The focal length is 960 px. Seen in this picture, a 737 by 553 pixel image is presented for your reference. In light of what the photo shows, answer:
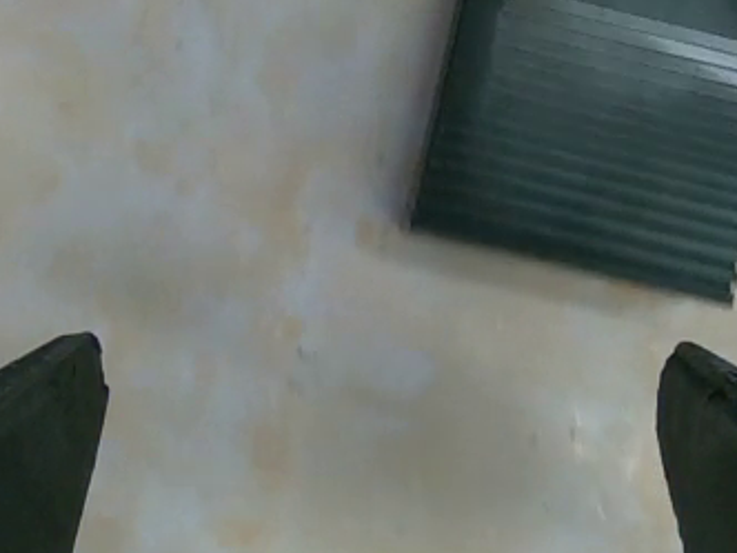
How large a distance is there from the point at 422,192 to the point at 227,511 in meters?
0.086

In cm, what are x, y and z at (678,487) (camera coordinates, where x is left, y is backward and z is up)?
(-4.5, -13.9, -3.0)

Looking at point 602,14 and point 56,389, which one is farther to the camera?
point 602,14

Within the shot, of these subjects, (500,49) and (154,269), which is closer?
(500,49)

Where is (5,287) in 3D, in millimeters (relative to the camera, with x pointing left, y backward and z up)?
(81, -214, -2)

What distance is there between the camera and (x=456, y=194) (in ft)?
0.608

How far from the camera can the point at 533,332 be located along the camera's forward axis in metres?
0.214

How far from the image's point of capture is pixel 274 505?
21.6 centimetres

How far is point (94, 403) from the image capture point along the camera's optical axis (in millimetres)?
147

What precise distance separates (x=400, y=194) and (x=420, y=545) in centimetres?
7.9

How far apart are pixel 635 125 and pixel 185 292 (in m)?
0.102

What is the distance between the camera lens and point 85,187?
0.212 metres

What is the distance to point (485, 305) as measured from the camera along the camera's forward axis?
214mm

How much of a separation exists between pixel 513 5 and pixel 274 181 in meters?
0.065

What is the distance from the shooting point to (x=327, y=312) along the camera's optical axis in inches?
8.43

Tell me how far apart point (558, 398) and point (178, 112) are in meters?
0.106

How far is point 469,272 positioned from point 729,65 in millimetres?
69

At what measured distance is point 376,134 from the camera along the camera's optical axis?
21.2cm

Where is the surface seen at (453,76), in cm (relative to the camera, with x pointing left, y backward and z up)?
(-1.7, -18.4, 3.9)

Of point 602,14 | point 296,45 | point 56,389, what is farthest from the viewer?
point 296,45

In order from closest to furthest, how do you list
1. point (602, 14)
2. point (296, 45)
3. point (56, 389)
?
point (56, 389) → point (602, 14) → point (296, 45)

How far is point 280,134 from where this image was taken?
8.34 inches
